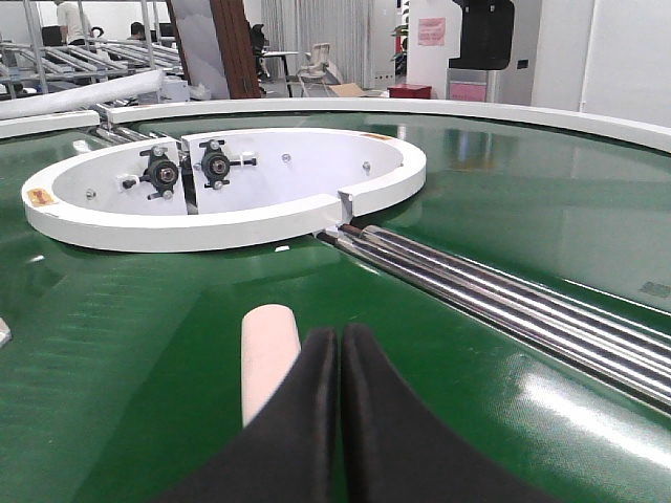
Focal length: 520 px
depth of the broom @ [268, 350]
Use mm. Leave out the unit. 331
What is the Euclidean distance between the steel rollers @ [502, 303] and the broom @ [268, 350] in mm? Leave out the unit. 261
What distance is the steel rollers @ [502, 303] from the camera at in mm? Leave out the unit. 495
What's the extra depth of the surface at [336, 203] beyond the surface at [312, 278] in mm? Leave out the unit. 115
Find which of the surface at [128, 193] and the surface at [269, 107] lies farther from the camera. surface at [269, 107]
checking depth order, the surface at [212, 186] or the surface at [56, 264] nearer the camera? surface at [56, 264]
